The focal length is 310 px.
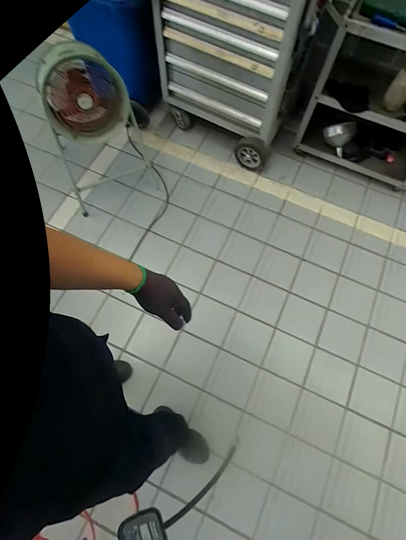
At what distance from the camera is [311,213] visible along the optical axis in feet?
5.576

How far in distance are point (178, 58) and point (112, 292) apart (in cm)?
120.1

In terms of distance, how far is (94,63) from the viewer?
1.308 m

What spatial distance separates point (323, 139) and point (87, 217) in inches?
54.60

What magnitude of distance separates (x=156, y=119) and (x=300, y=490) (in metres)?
2.115

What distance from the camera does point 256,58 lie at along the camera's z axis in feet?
4.387

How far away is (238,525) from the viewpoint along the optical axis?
1180mm

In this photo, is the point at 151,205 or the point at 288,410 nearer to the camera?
the point at 288,410

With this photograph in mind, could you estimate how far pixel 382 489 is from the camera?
4.093 feet

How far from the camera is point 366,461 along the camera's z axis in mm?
1319

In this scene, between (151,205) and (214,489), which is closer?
(214,489)

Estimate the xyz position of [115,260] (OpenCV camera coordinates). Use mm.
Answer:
(-157, -18, 551)

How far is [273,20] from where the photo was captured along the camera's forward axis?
3.753 feet

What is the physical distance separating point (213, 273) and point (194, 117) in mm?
945

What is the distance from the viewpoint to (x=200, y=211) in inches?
67.58

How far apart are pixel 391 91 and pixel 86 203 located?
1635 mm

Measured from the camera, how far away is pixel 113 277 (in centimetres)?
54.8

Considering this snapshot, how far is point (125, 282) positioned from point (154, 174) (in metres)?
1.357

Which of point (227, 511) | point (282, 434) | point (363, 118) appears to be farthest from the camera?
point (363, 118)

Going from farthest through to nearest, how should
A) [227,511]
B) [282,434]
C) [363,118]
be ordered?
[363,118] → [282,434] → [227,511]

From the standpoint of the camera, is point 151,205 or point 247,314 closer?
point 247,314

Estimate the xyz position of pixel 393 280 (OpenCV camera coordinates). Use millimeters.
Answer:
(980, 53, 1576)

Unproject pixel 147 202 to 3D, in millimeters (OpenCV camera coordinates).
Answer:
(-310, -379, 1724)
